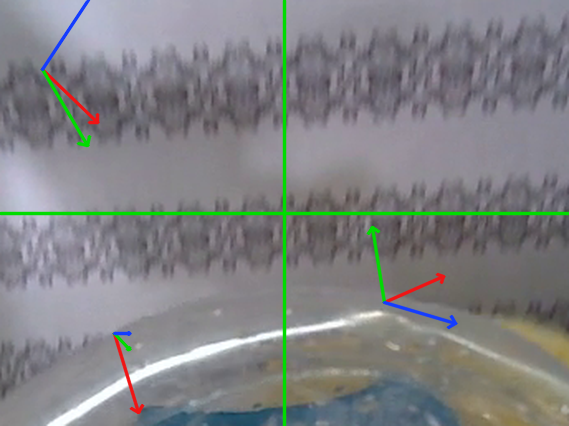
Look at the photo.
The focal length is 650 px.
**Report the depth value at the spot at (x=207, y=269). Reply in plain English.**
Close to 62.5 centimeters.

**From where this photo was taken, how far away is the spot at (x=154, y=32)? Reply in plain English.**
The spot at (x=154, y=32) sits about 54.1 centimeters away.

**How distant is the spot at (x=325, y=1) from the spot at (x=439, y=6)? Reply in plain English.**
About 9.1 centimeters.

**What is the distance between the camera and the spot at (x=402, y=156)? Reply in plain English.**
Depth: 58.3 centimeters.

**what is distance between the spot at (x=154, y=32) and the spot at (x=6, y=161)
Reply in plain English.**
I'd say 17.6 centimeters.

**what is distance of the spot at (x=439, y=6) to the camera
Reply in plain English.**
53.5 centimeters from the camera.

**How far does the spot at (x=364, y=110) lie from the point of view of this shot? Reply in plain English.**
Around 56.7 centimeters.

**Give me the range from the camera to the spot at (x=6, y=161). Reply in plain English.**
Roughly 57.8 centimeters.

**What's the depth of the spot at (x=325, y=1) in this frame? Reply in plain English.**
About 53.3 centimeters from the camera.

